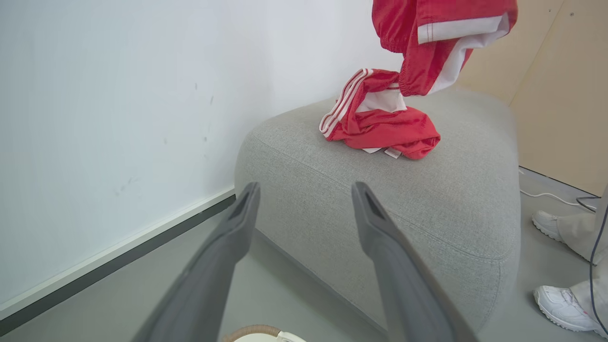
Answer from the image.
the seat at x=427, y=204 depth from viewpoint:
34.9 centimetres.
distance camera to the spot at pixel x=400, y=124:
40.8 centimetres.
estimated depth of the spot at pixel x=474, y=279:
30.4 centimetres.
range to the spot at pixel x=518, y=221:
37.1 centimetres.
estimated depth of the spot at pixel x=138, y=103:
42.4 centimetres.
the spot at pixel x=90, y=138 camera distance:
38.7 centimetres.
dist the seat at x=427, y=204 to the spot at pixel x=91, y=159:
58.7 centimetres.
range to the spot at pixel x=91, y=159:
40.1 centimetres.
